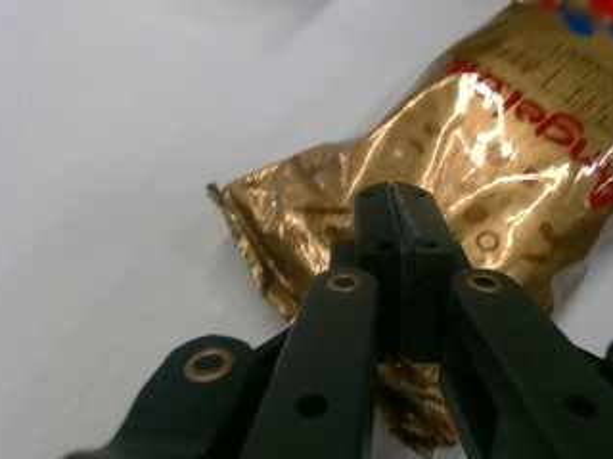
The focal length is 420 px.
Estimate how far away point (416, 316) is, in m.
0.080
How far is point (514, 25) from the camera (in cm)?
14.3
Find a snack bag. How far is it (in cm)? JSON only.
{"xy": [493, 161], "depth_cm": 11.3}
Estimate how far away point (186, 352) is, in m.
0.061
